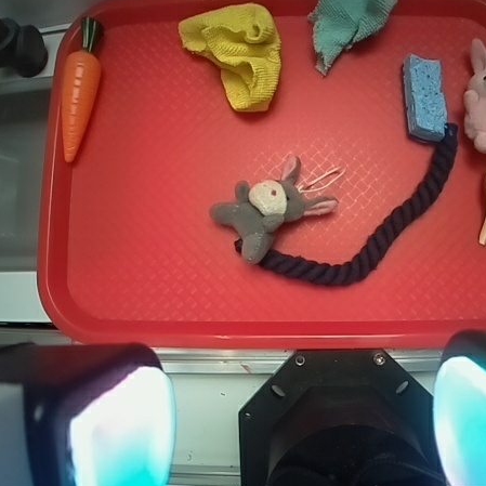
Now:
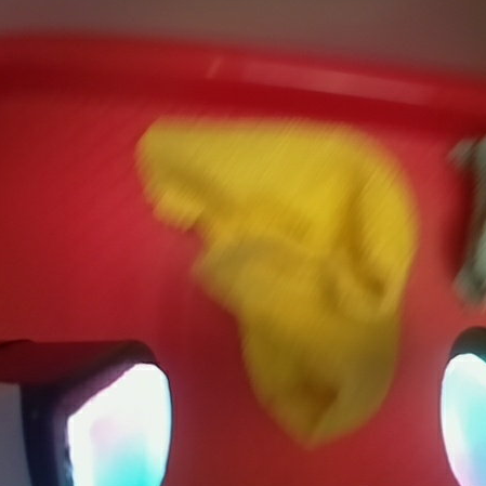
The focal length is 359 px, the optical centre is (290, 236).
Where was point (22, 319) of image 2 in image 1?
[118, 109]
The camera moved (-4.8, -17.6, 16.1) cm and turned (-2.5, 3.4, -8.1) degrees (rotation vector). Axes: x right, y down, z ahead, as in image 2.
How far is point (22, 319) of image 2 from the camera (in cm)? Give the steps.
Same point in image 1: (118, 109)
Lens distortion: too large to triangulate
Depth: about 12.7 cm
